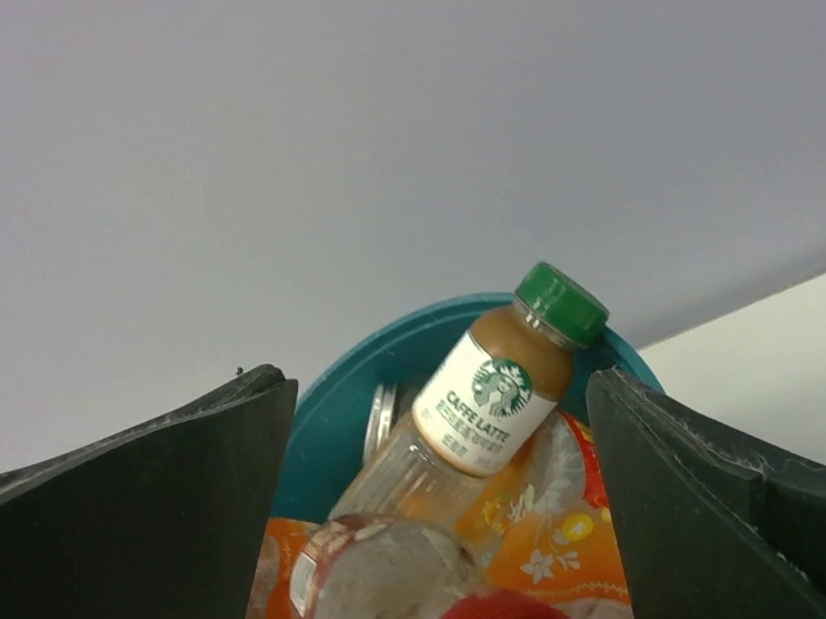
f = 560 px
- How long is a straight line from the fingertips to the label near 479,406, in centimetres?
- Roughly 9.4 centimetres
